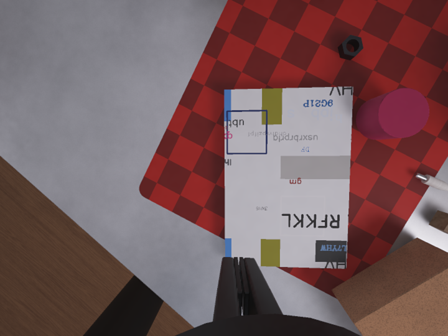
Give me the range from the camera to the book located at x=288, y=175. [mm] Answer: The camera is 237 millimetres from the book located at x=288, y=175.
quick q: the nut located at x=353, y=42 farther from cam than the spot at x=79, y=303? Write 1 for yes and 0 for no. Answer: 0
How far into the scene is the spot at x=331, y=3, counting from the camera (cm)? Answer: Depth: 23.3 centimetres.
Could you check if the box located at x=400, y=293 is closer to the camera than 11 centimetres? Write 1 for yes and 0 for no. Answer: 0
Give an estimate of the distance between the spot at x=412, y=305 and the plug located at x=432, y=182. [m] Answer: ~0.122 metres
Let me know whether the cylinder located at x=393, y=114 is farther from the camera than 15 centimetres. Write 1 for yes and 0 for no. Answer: 1
